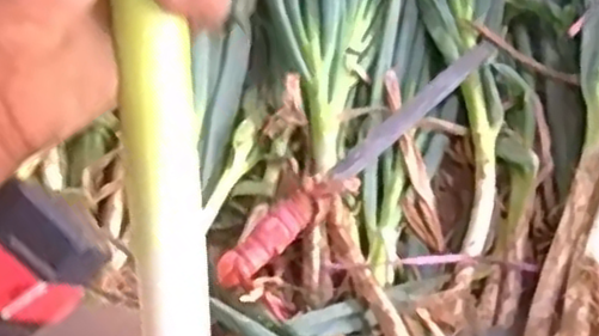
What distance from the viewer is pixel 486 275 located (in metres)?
0.830

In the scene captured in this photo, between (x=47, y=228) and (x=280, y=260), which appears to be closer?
(x=47, y=228)

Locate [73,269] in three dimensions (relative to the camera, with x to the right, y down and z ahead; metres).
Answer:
(-0.059, 0.026, 0.220)

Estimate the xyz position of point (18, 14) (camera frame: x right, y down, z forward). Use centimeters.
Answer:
(-7.2, -3.9, 21.8)

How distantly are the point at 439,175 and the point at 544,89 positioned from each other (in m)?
0.170

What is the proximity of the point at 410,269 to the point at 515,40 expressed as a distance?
380mm

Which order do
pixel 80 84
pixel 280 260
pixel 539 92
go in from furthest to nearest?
pixel 539 92 > pixel 280 260 > pixel 80 84

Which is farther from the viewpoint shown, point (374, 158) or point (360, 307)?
point (374, 158)

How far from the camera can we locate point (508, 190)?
0.891m

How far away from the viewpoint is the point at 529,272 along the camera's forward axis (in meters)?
0.840

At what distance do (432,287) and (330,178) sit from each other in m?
0.151

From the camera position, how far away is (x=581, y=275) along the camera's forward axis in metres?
0.760

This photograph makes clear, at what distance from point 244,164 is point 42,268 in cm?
67.7

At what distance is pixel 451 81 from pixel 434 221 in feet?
0.578

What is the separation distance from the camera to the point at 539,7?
40.43 inches

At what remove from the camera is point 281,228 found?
816mm

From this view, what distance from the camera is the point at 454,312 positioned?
790 millimetres

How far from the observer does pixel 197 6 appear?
0.254 meters

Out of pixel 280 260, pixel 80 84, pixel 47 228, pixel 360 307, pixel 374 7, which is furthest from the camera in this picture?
pixel 374 7

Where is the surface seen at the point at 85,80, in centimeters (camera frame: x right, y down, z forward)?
(-6.2, -2.6, 24.7)

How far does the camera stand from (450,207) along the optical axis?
932 millimetres

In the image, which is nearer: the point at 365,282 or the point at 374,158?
the point at 365,282

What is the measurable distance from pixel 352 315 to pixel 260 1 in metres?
0.439
